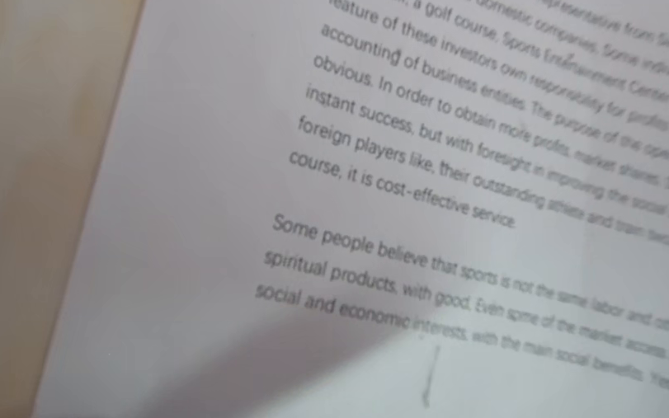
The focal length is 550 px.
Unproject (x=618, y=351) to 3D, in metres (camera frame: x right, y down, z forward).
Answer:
(0.063, 0.029, 0.122)

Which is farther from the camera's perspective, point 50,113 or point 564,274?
point 564,274

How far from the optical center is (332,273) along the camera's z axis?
11.2cm

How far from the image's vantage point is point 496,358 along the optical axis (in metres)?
0.12

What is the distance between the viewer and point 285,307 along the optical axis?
11.0cm

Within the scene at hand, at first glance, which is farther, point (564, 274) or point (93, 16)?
point (564, 274)

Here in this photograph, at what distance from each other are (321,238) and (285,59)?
0.03 metres

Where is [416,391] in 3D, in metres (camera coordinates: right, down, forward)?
(0.017, 0.034, 0.115)

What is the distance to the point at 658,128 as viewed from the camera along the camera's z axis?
0.402 feet

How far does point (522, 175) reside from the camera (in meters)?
0.12

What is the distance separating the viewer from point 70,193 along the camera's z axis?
97 mm

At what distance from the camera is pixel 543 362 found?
4.72 inches

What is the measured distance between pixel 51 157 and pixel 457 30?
8.0 cm

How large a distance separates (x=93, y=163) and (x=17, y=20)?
24 millimetres

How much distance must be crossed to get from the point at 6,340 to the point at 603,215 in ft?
0.38

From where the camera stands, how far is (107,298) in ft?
0.33

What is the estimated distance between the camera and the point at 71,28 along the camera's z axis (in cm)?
9.4

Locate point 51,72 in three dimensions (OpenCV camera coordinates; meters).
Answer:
(-0.046, -0.022, 0.093)

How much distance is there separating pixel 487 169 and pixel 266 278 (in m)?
0.05

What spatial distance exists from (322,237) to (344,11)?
0.141 feet

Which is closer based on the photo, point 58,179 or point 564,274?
point 58,179
